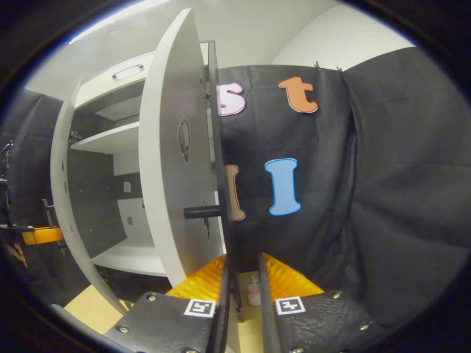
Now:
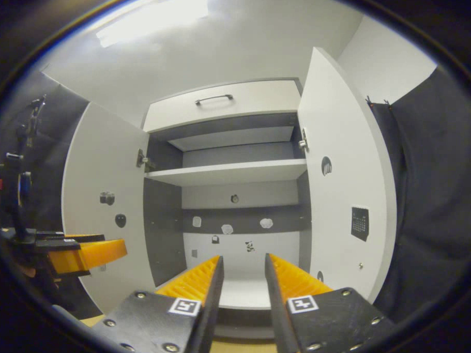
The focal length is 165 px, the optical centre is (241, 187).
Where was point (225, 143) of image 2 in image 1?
hidden
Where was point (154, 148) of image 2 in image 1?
[79, 121]
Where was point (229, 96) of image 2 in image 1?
[140, 65]
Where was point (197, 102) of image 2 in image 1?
[113, 75]
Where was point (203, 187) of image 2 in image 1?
[130, 153]
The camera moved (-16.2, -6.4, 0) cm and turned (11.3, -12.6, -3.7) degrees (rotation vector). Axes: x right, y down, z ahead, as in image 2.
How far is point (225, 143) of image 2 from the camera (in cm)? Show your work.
In image 1: hidden, so can't triangulate
Estimated depth: about 64.8 cm
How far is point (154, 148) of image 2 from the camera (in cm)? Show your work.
In image 1: (79, 121)
Lens distortion: too large to triangulate
Estimated depth: about 47.1 cm
